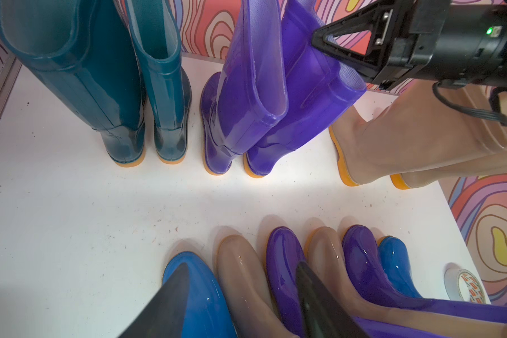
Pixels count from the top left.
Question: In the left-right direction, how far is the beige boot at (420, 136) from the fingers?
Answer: 12.2 inches to the right

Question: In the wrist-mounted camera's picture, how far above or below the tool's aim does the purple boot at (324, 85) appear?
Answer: 2.7 inches up

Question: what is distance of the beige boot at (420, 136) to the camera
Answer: about 12.8 inches

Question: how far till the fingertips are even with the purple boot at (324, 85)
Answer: about 6.8 inches

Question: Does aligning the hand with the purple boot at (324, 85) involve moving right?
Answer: yes

